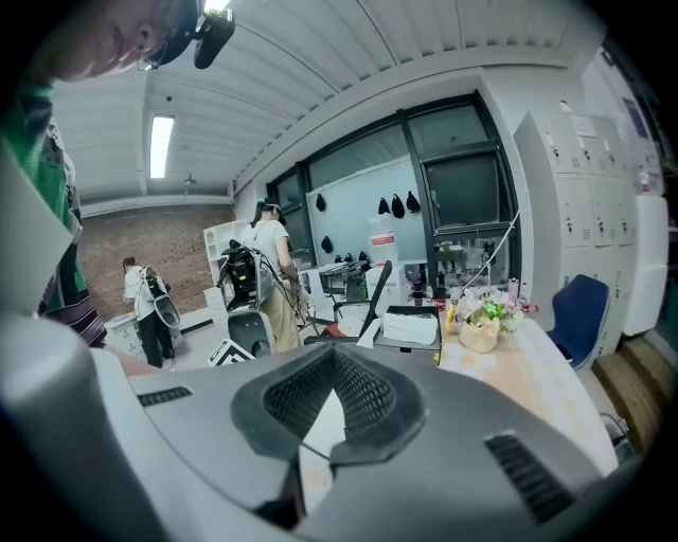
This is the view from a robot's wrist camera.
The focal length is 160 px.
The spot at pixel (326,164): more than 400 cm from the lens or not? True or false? False.
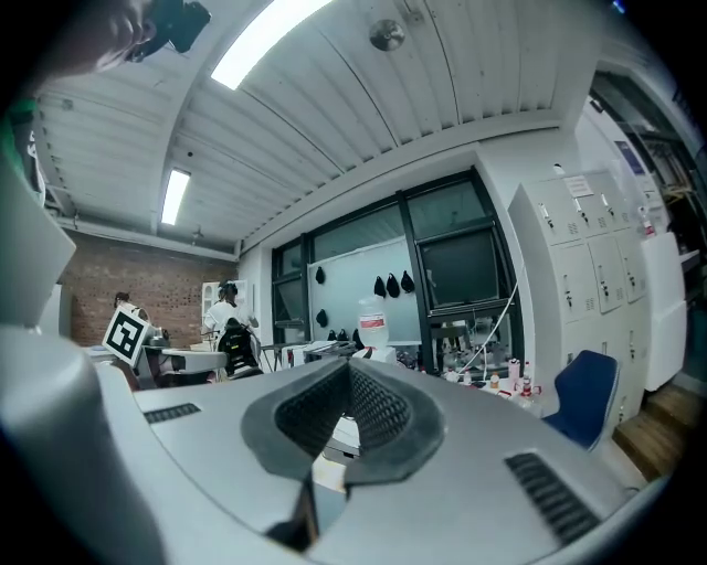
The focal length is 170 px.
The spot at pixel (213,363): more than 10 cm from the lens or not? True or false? True.
